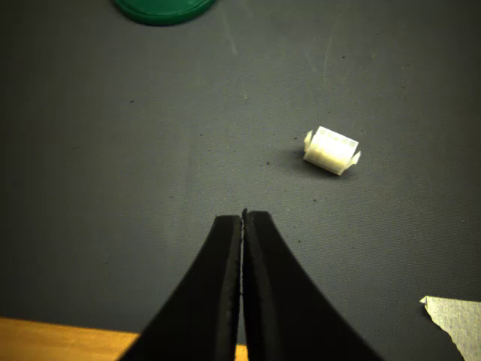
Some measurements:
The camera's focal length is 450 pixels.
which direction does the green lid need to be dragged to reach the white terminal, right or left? right
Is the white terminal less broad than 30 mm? yes
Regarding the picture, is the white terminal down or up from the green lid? down
